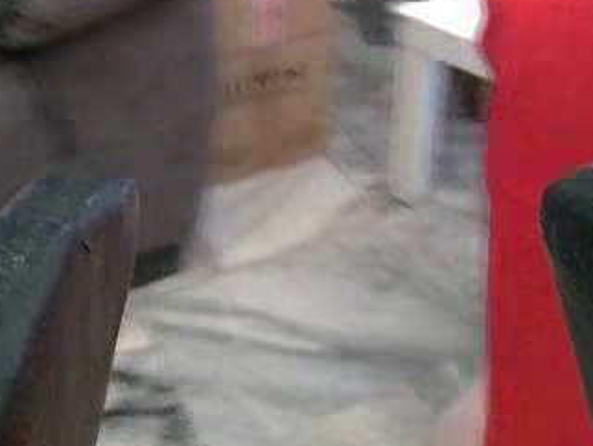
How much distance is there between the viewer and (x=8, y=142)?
2.682 feet

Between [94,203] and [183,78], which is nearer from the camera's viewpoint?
[94,203]

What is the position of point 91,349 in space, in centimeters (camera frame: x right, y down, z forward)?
(-2.2, 1.3, 8.2)

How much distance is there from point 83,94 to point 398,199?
0.56m

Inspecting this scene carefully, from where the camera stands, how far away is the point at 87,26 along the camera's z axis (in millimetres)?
791

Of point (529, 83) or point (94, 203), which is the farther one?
point (529, 83)

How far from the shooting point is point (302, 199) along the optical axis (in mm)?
1210

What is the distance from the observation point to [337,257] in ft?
3.66

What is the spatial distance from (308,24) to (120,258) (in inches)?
42.71

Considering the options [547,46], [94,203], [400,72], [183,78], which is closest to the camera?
[94,203]

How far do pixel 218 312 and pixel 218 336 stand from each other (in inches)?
1.58

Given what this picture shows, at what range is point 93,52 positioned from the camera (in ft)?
2.69

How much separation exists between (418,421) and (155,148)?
1.494 feet

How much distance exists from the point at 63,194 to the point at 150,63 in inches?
31.62

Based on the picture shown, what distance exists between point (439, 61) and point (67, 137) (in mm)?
494

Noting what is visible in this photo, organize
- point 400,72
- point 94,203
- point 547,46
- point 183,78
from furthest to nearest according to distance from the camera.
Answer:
point 400,72 > point 183,78 > point 547,46 > point 94,203

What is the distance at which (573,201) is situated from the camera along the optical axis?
9.4 cm

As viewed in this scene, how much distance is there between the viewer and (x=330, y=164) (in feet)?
4.18

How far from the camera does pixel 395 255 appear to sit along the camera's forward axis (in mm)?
1118

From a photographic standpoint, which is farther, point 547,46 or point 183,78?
point 183,78

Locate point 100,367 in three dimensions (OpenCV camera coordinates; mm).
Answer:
(-22, 16, 87)

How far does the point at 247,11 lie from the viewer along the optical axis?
3.511 feet

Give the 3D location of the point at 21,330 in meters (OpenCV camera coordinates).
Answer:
(-0.023, 0.009, 0.063)
